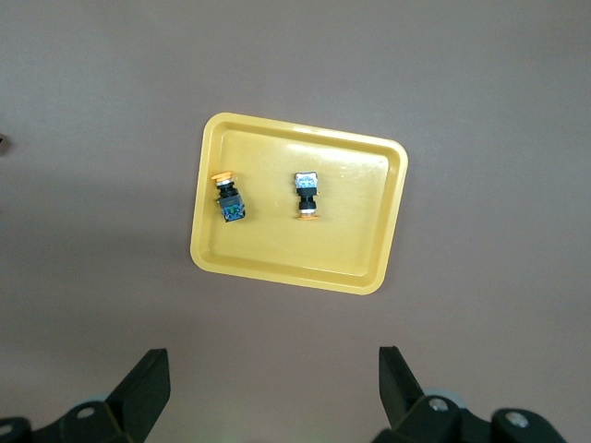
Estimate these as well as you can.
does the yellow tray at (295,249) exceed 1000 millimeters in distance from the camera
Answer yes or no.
no

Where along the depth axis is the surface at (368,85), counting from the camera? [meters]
0.583 meters

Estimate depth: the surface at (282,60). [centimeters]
57.7 centimeters

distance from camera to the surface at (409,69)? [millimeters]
578 millimeters

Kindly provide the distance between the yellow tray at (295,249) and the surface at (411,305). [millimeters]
232 millimeters

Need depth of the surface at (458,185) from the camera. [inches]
23.9 inches

